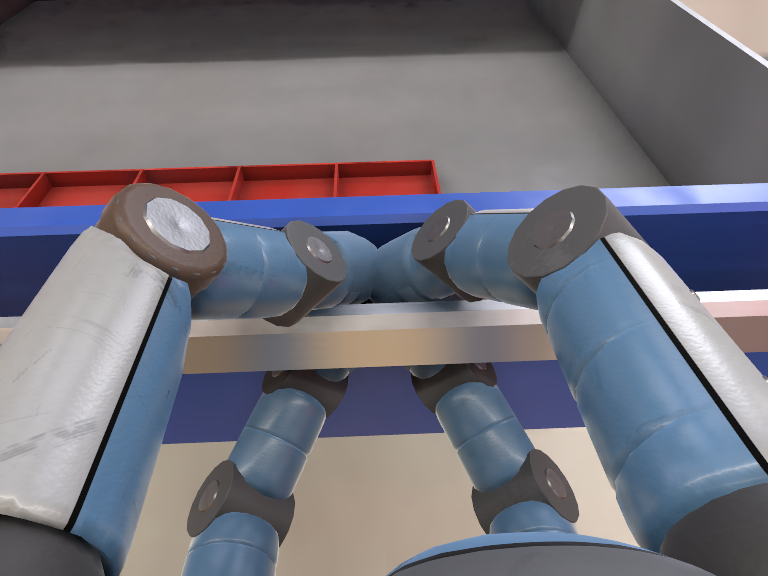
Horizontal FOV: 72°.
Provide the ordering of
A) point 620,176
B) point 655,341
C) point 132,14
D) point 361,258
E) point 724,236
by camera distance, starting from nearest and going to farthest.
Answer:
point 655,341 → point 361,258 → point 724,236 → point 620,176 → point 132,14

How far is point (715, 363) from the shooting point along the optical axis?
0.063 metres

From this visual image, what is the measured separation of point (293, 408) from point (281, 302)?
0.155 ft

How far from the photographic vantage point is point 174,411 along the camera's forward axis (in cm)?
22.4

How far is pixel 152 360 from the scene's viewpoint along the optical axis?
0.237ft

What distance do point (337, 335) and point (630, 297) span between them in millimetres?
83

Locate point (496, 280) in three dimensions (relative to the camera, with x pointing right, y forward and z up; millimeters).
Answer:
(24, 111, 2)

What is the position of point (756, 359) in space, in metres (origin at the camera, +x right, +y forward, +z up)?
(0.152, 0.214, -0.029)

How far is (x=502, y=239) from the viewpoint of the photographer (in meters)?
0.109

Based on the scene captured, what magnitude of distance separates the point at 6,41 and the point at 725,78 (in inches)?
28.52

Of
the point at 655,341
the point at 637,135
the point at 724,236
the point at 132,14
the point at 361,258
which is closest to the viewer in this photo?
the point at 655,341

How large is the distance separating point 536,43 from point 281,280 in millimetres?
571

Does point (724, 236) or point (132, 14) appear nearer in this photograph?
point (724, 236)

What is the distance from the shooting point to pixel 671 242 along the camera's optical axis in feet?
0.554

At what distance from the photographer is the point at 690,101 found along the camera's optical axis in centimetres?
34.8

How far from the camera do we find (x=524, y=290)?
4.14 inches

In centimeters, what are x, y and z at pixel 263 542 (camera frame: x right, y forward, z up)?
(-3.1, 13.4, -6.5)

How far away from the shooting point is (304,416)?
0.505ft

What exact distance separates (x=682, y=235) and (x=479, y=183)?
0.732 feet

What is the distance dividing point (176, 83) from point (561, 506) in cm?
52.1

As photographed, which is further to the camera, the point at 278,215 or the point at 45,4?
the point at 45,4

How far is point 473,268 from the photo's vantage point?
117 mm

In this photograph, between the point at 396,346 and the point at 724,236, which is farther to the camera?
the point at 724,236
